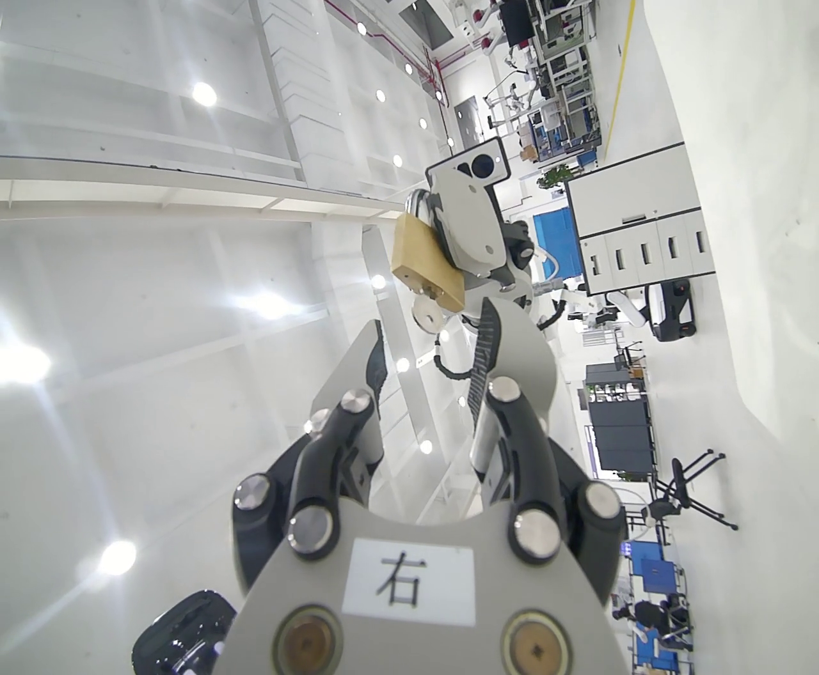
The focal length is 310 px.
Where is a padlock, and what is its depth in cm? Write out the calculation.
Location: (425, 261)
Edges: (395, 226), (453, 311)
Size in pixels = sqrt((453 - 395)**2 + (311 - 226)**2) = 103 px
Physical size ~ 4.8 cm
Depth = focal length * physical size / size in pixels = 310 * 4.8 / 103 = 14.4 cm
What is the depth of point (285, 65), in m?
3.741
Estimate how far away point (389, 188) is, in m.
4.976
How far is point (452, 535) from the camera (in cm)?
6.0
